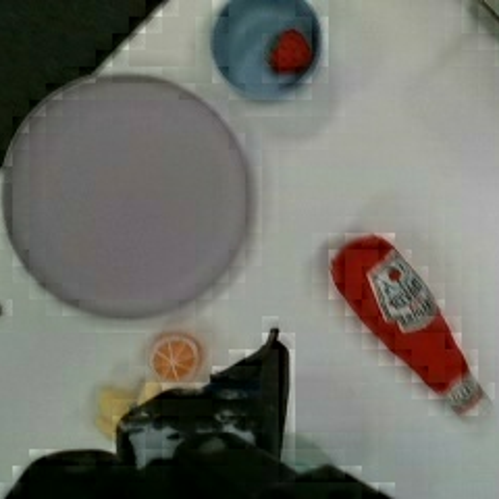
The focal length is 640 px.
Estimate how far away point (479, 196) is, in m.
0.63
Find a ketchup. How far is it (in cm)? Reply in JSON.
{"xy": [381, 285], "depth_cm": 61.5}
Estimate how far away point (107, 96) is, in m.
0.60
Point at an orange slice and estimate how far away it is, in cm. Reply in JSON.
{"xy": [175, 356], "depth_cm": 63.1}
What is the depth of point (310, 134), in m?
0.63
